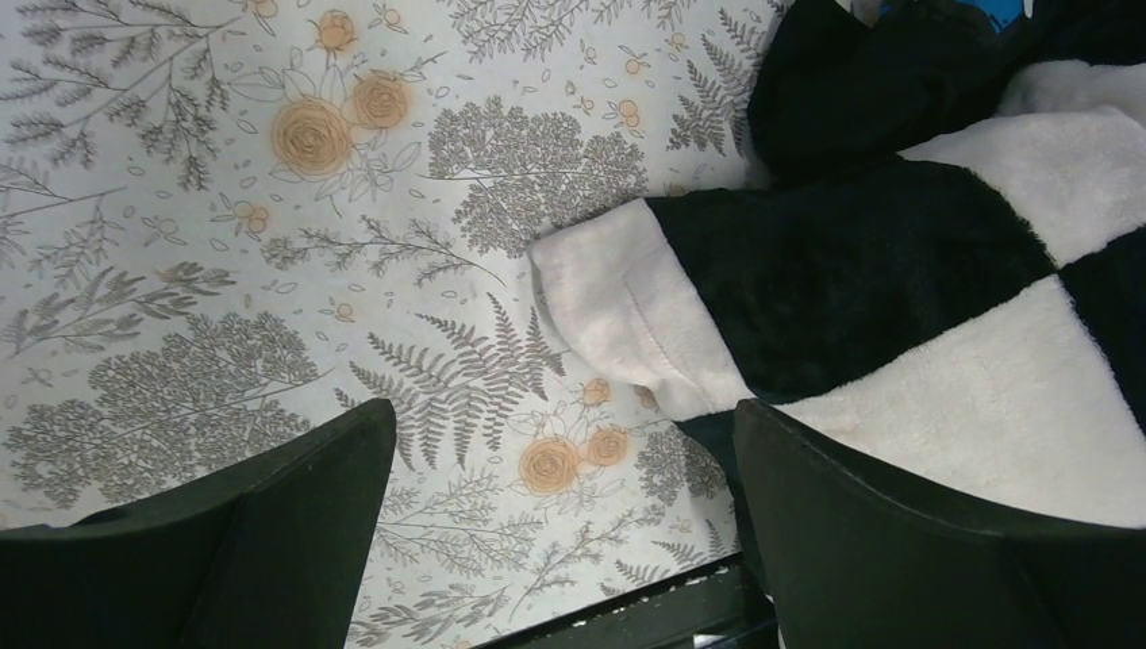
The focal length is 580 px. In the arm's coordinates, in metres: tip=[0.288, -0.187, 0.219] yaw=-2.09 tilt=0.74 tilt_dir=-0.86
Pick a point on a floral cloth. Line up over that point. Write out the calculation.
Floral cloth: pixel (561, 542)
Going straight down, the gripper lands at: (468, 301)
Error right in the image ≈ 0.059 m
Error up in the image ≈ -0.167 m
Image right, in the arm's axes = (cos(yaw), sin(yaw)) = (cos(-2.09), sin(-2.09)) = (-0.496, -0.868)
Image up, in the arm's axes = (-sin(yaw), cos(yaw)) = (0.868, -0.496)
Move = error right × image right + error up × image up = 0.059 × (-0.496, -0.868) + (-0.167) × (0.868, -0.496) = (-0.174, 0.032) m
Target = tip + move = (0.288, -0.187) + (-0.174, 0.032) = (0.114, -0.155) m
Length of the move = √((-0.174)² + 0.032²) = 0.177 m
Lined up before moving (within 0.02 m)? 0.177 ≥ 0.02, so no
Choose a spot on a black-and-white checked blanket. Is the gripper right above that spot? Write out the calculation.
Black-and-white checked blanket: pixel (946, 271)
Going straight down, the gripper lands at: (468, 301)
Error right in the image ≈ 0.206 m
Error up in the image ≈ 0.026 m
Image right, in the arm's axes = (cos(yaw), sin(yaw)) = (cos(-2.09), sin(-2.09)) = (-0.496, -0.868)
Image up, in the arm's axes = (-sin(yaw), cos(yaw)) = (0.868, -0.496)
Move = error right × image right + error up × image up = 0.206 × (-0.496, -0.868) + 0.026 × (0.868, -0.496) = (-0.080, -0.192) m
Target = tip + move = (0.288, -0.187) + (-0.080, -0.192) = (0.208, -0.379) m
Length of the move = √((-0.080)² + (-0.192)²) = 0.208 m
Lined up (within 0.02 m)? 0.208 ≥ 0.02, so no
